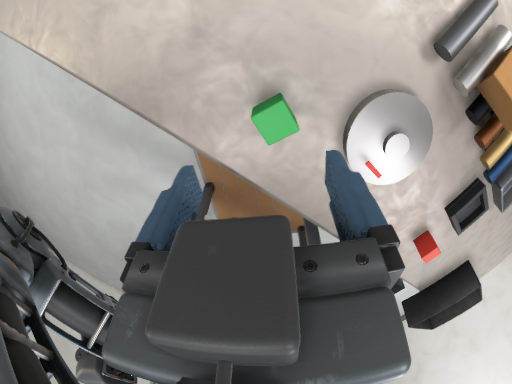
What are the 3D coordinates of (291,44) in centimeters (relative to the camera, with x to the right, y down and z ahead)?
(4.4, -18.5, 22.9)

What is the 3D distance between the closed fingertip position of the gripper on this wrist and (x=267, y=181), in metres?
0.206

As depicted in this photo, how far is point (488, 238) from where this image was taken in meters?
0.472

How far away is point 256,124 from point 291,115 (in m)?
0.043

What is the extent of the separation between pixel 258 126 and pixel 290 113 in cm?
4.2

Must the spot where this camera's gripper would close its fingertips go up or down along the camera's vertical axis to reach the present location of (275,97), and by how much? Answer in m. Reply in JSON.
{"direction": "up", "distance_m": 0.107}

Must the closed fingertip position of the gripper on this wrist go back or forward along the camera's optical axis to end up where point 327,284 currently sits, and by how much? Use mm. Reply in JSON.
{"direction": "back", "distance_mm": 98}

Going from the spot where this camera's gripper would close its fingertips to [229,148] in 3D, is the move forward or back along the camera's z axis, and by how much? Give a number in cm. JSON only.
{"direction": "forward", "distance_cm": 16.9}

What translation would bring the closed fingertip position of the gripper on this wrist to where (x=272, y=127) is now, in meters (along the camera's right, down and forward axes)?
(0.017, -0.065, 0.099)

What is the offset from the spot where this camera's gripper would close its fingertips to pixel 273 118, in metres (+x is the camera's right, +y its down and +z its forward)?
(0.018, -0.074, 0.092)

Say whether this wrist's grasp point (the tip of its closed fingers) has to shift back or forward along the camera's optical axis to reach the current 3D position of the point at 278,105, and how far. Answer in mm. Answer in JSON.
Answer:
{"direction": "forward", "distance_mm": 82}

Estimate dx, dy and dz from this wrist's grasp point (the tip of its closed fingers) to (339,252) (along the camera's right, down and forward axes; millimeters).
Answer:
(25, 34, -90)

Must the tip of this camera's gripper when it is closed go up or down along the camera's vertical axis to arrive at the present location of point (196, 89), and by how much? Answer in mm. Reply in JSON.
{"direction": "up", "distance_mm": 127}

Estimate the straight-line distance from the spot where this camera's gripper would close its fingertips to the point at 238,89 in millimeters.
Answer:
169

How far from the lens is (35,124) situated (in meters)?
1.075

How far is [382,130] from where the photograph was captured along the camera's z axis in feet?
0.883

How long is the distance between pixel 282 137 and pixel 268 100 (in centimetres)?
5.4

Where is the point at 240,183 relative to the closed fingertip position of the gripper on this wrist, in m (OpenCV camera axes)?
(-0.089, -0.034, 1.054)

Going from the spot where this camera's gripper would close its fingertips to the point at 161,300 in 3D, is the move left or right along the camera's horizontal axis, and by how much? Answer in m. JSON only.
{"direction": "left", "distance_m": 0.023}

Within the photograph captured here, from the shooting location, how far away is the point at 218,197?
1.281 metres
